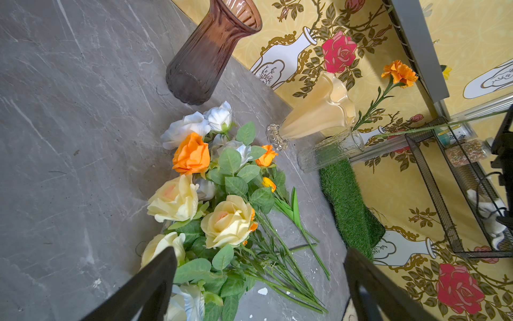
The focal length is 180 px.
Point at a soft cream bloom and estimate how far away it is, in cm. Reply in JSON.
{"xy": [173, 202], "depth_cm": 24.4}
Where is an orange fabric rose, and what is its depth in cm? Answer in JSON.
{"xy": [403, 75], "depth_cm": 43.2}
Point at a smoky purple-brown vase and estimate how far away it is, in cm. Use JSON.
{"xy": [232, 20], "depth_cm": 26.6}
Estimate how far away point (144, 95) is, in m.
0.352
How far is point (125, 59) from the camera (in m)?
0.352
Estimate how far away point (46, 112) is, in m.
0.252
